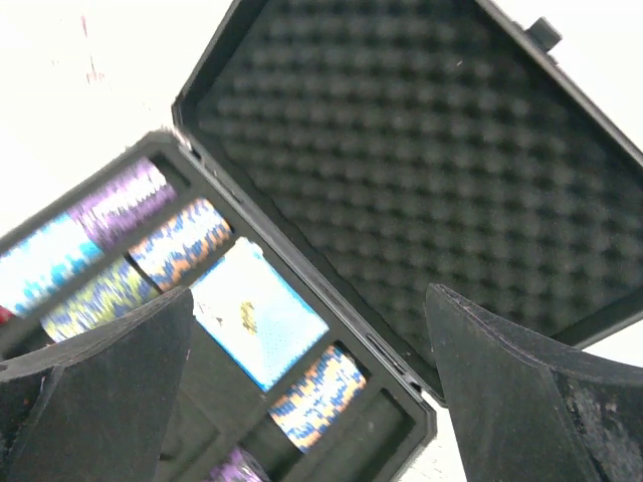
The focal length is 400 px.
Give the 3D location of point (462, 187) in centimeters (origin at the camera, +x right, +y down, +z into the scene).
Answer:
(9.6, -3.9, 27.4)

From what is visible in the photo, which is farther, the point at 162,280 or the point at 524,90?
the point at 162,280

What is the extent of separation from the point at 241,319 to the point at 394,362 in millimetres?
124

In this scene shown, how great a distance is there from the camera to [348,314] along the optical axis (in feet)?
1.025

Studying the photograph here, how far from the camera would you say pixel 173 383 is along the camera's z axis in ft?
0.422

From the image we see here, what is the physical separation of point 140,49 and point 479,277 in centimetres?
38.0

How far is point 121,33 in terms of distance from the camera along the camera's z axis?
1.265 feet

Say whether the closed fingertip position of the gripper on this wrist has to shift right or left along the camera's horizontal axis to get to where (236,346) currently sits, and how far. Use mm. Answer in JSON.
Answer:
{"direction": "left", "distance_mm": 57}

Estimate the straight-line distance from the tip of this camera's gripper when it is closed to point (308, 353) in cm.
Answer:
16.1

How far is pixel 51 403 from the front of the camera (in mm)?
72

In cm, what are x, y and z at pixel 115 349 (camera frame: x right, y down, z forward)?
(-5.0, 2.5, 9.4)

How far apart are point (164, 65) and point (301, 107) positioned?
0.183 metres

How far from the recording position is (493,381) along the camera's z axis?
0.090 m

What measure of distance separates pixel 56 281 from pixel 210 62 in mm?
192

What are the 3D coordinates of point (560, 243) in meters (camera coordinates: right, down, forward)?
(0.158, 0.000, 0.262)

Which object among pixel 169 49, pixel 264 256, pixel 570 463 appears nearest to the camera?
pixel 570 463

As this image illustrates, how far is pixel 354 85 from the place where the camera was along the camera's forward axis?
0.279 m

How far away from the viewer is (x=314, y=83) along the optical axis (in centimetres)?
28.9

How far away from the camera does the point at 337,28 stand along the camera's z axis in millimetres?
271

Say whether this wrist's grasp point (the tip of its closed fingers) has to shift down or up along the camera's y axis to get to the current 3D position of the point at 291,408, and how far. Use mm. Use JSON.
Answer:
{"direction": "down", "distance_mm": 96}

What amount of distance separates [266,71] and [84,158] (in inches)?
7.39

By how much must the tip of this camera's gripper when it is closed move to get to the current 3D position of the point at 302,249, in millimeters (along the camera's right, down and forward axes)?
(-12, -15, 168)

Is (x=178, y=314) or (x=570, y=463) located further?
(x=178, y=314)

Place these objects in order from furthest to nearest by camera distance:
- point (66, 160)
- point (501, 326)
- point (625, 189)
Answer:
point (66, 160) → point (625, 189) → point (501, 326)

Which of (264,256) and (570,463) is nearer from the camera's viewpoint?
(570,463)

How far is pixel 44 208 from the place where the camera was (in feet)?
0.945

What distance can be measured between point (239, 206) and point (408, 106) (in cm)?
14.9
